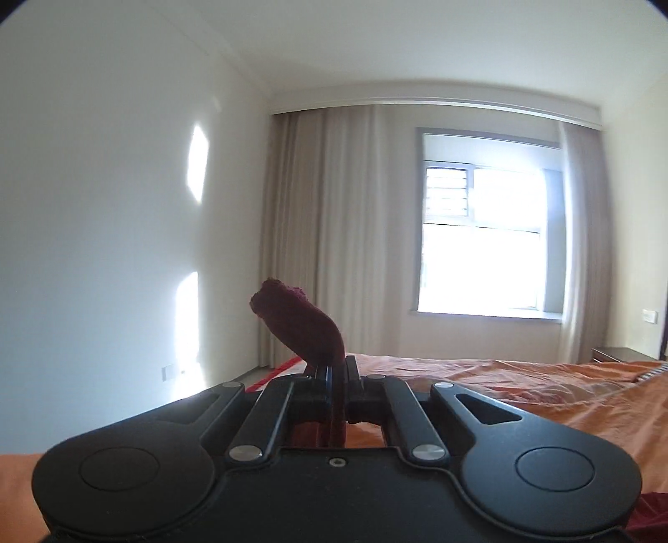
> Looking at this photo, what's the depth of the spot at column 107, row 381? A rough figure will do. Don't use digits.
one hundred twenty-two centimetres
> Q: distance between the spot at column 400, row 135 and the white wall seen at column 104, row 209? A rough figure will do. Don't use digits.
two hundred forty-six centimetres
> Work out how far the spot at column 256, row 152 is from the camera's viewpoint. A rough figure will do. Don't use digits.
two hundred fifty-four centimetres
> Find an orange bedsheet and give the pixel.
column 543, row 396
